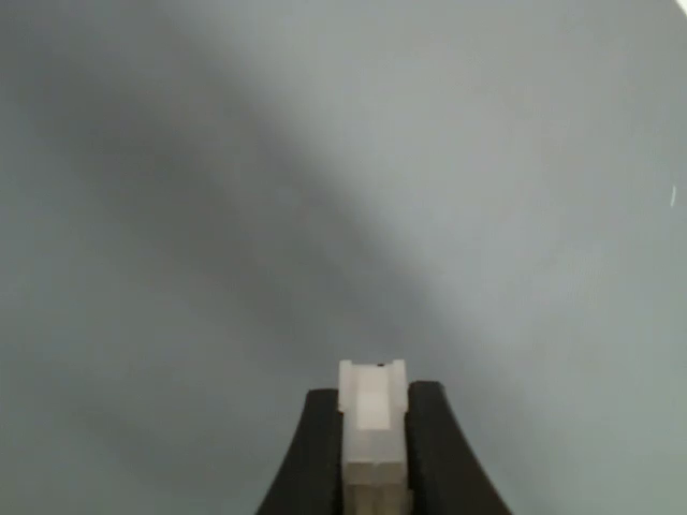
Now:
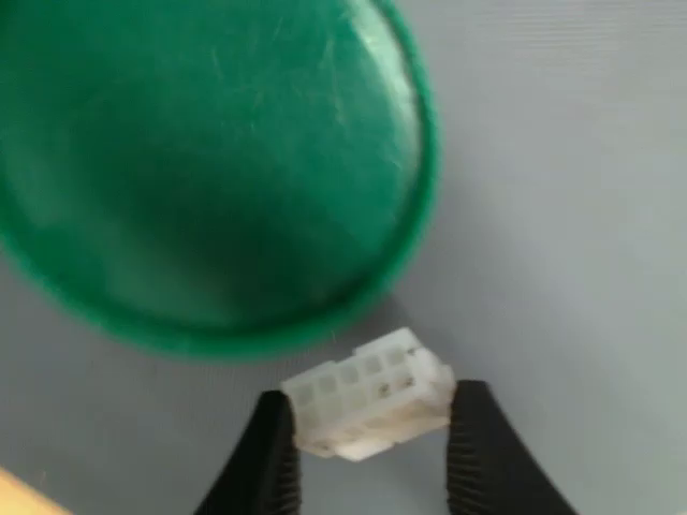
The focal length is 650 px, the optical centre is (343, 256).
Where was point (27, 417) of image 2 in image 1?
out of view
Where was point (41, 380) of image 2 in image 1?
out of view
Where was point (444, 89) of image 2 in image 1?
out of view
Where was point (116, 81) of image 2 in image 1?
out of view
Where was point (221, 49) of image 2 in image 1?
out of view
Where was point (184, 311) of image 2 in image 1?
out of view
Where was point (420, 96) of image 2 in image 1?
out of view
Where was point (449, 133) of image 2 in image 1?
out of view
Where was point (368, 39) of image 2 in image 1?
out of view
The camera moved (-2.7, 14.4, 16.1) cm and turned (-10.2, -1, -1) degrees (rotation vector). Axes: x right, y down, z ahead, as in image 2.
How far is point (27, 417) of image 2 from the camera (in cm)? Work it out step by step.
Same point in image 1: out of view, so can't triangulate
Estimated depth ≈ 16.2 cm
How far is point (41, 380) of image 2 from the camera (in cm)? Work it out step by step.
Same point in image 1: out of view, so can't triangulate
Estimated depth ≈ 15.7 cm
